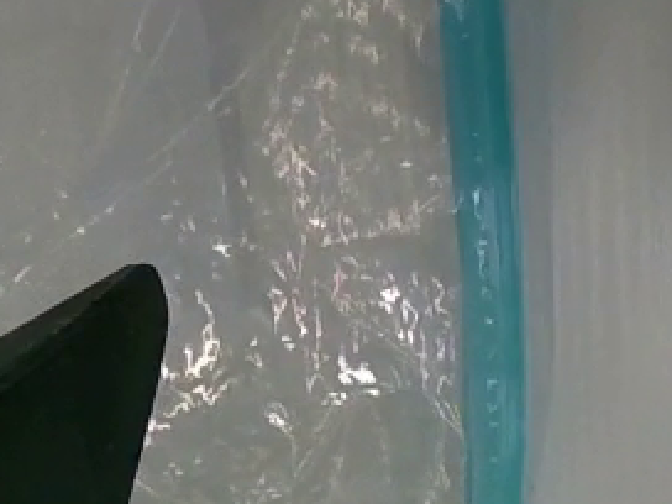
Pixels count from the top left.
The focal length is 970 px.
- Find the bag and give the pixel.
- [119, 65]
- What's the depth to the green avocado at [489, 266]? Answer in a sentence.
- I can't answer that: there isn't a green avocado in the photo.
- Estimate the distance from the camera to the spot at [389, 389]. Answer in a sentence.
- The depth is 9.7 inches.
- What's the camera depth reading for the spot at [295, 216]? Tell me briefly.
- Around 9.3 inches.
